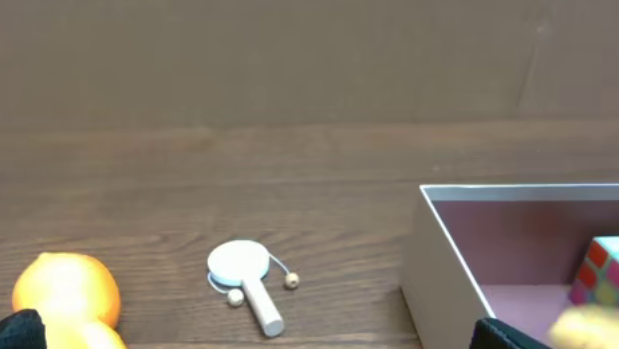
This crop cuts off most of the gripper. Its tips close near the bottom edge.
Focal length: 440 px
In the photo, does the orange toy at pixel (66,286) appear to the left of the hand? True or false? True
Fingertips to the wooden handle, what's the distance? [centimeters] A rough figure will do. 22
Looking at this photo, what's the depth of the orange toy at pixel (66,286)? [centimeters] A rough figure will do. 26
